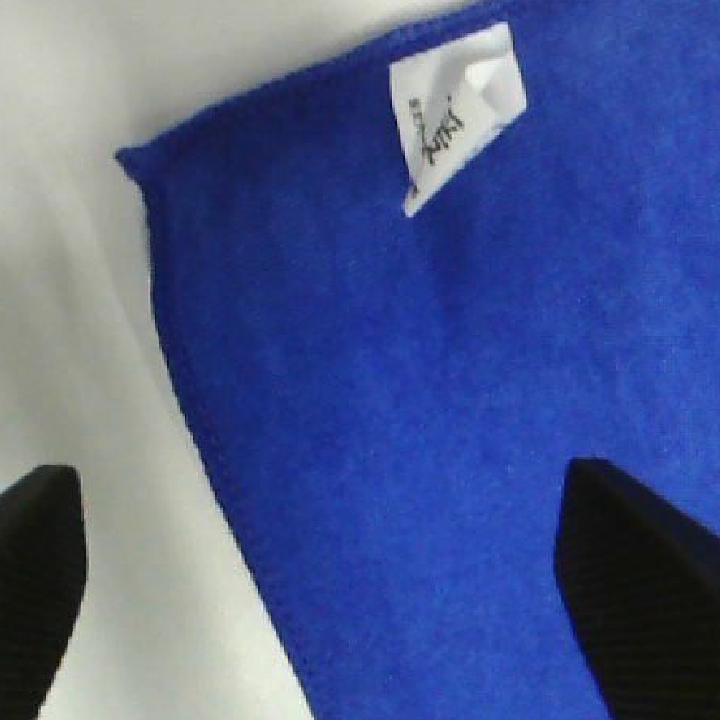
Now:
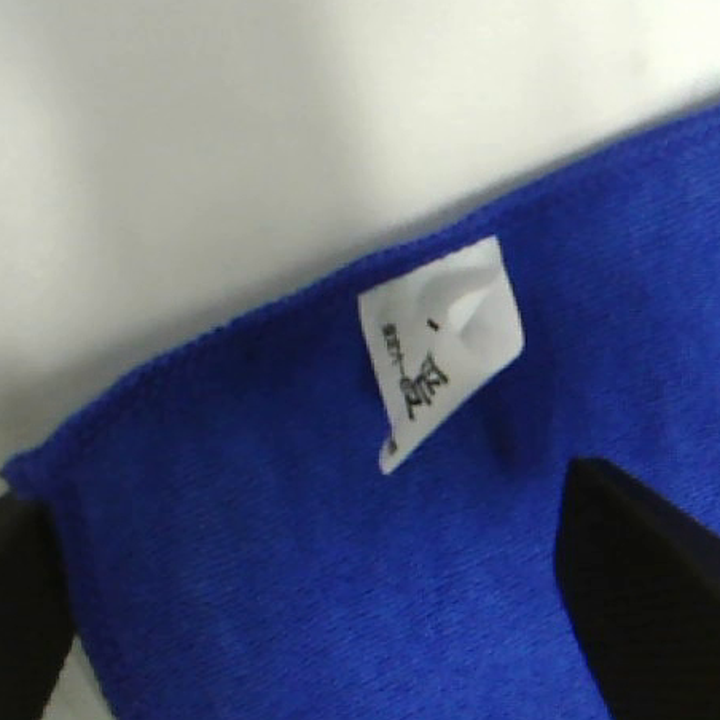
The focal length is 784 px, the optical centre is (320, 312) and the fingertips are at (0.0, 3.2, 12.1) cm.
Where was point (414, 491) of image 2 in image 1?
[429, 248]
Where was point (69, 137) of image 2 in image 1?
out of view
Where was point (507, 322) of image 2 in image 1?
[514, 88]
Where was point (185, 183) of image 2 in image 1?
out of view
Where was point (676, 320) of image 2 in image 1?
[655, 111]
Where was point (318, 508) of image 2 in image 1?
[350, 256]
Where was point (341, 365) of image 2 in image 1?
[372, 132]
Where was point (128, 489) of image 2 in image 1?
[199, 219]
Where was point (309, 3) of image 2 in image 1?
out of view
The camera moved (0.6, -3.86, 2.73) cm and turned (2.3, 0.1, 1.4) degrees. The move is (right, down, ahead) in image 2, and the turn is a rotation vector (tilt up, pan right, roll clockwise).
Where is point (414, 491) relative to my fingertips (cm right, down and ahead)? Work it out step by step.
Match in image 1: (429, 248)
Lens distortion: small
Without the rotation = (429, 248) rotated by (-2.3, -0.1, -1.4) degrees = (426, 277)
Parallax in y = 277 − 491 = -214 px
Pixels from centre = 277 − 312 = -35 px
Depth = (focal length × move down − pixels from centre × move ahead) / parallax = (784 × (-3.86) − (-35) × 2.73) / (-214) = (-3026.24 − (-95.55)) / (-214) = -2930.69 / (-214) = 13.7 cm
Right of the camera = (x − centre x) × depth / focal length = (414 − 320) × 13.7 / 784 = 1.6 cm
Down from the camera = (y − centre y) × depth / focal length = (491 − 312) × 13.7 / 784 = 3.1 cm
From the fingertips = (right, down, depth) − fingertips = (1.6, 3.1, 13.7) − (0.0, 3.2, 12.1) = (1.6, -0.1, 1.6) cm
Is that point where the fingertips would close? no
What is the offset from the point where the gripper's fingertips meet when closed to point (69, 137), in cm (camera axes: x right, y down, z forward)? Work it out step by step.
Match in image 1: out of view, so can't triangulate
Depth ≈ 11.4 cm
Right of the camera = (x − centre x) × depth / focal length = (69 − 320) × 11.4 / 784 = -3.6 cm
Down from the camera = (y − centre y) × depth / focal length = (137 − 312) × 11.4 / 784 = -2.5 cm
From the fingertips = (right, down, depth) − fingertips = (-3.6, -2.5, 11.4) − (0.0, 3.2, 12.1) = (-3.6, -5.7, -0.7) cm
Is that point where the fingertips would close? no
